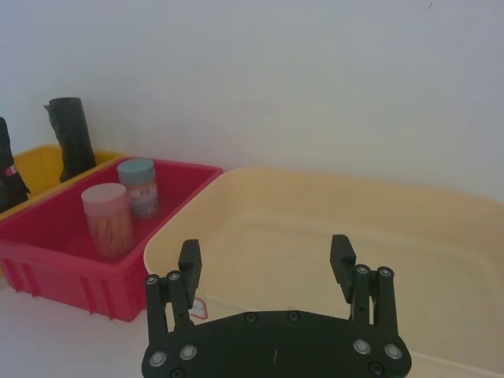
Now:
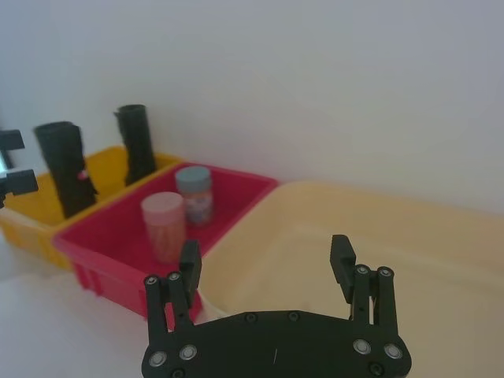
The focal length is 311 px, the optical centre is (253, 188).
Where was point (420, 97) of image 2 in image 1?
[345, 83]
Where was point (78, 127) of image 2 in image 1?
[3, 119]
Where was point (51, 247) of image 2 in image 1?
out of view
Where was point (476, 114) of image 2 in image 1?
[392, 98]
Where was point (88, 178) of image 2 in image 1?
[18, 175]
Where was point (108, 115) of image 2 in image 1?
[38, 110]
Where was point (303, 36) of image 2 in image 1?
[239, 27]
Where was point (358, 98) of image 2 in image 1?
[292, 86]
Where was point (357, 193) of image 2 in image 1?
[297, 174]
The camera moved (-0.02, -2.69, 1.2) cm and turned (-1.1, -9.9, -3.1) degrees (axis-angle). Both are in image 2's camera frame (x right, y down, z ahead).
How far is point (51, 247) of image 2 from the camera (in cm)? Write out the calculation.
Same point in image 1: out of view, so can't triangulate
Depth ≈ 36.7 cm
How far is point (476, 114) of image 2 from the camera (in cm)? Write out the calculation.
Same point in image 1: (392, 98)
Lens distortion: small
Corrected for the turn = (392, 98) rotated by (1.1, 9.9, 3.1) degrees = (469, 92)
Disparity in y = 92 − 114 = -22 px
Pixels from centre = 92 − 188 = -96 px
Depth = (focal length × move down − pixels from centre × move ahead) ÷ disparity = (311 × (-2.69) − (-96) × 1.2) ÷ (-22) = (-836.59 − (-115.2)) ÷ (-22) = -721.39 ÷ (-22) = 32.8 cm
